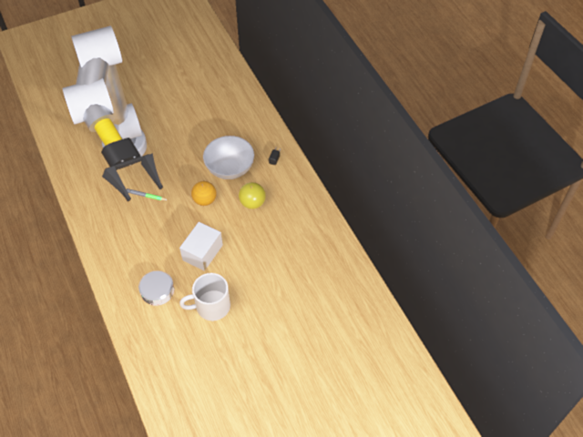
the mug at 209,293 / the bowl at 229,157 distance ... 0.44 meters
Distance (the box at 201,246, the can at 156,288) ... 0.15 meters
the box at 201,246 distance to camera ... 1.94 meters
